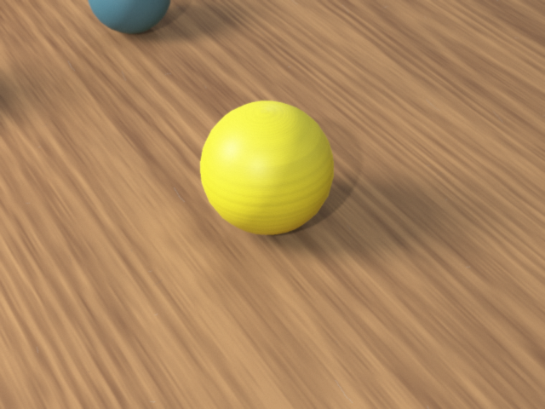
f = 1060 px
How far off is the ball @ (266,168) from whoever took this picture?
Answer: roughly 0.49 meters
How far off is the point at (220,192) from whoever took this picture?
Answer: roughly 0.51 meters
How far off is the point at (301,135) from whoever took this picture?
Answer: roughly 0.50 meters
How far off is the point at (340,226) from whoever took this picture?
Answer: roughly 0.54 meters
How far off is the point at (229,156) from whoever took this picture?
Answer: roughly 0.50 meters
